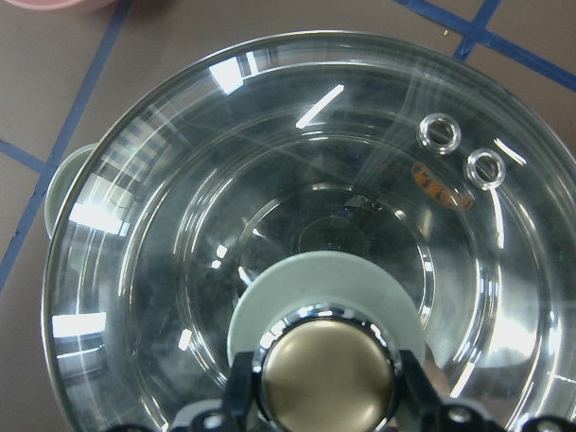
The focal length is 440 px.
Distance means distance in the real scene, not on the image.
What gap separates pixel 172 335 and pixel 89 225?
85mm

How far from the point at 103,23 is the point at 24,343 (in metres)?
0.269

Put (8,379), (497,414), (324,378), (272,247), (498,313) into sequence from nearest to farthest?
(324,378)
(497,414)
(498,313)
(272,247)
(8,379)

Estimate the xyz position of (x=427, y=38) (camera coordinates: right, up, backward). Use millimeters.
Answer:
(99, 126, -308)

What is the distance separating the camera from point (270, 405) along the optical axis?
0.143m

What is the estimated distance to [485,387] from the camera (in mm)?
224

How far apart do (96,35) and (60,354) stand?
0.818 ft

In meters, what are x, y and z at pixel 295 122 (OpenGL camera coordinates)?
(0.004, 0.051, -0.236)

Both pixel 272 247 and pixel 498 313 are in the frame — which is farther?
pixel 272 247

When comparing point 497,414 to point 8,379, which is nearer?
point 497,414

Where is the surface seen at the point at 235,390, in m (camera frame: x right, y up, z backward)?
(-0.015, -0.051, -0.128)

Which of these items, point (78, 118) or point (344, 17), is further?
point (78, 118)

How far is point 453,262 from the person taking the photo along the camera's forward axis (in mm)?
258

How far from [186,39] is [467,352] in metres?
0.286

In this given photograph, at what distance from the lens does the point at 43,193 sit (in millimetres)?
354

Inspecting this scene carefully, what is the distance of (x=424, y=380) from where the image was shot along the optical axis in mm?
130

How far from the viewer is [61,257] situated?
0.635ft

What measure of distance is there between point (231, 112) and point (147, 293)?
10.7 cm

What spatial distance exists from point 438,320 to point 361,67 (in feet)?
0.515

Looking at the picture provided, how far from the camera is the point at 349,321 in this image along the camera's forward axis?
0.146 m

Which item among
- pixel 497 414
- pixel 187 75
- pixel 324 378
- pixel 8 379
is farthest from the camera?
pixel 8 379

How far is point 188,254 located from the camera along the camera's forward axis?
0.863 ft

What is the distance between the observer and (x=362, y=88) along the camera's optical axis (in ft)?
0.706
